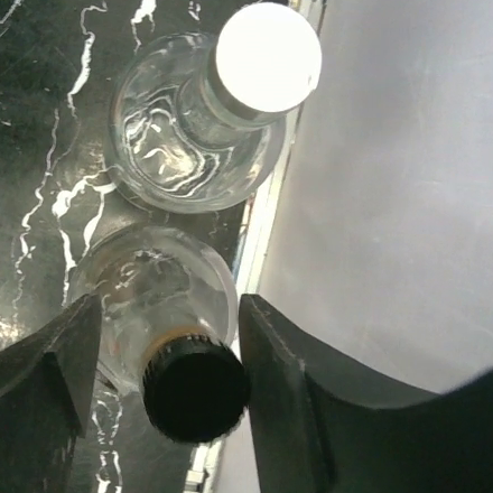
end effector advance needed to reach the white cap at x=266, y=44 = 5.4 cm
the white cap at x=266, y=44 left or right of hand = Right
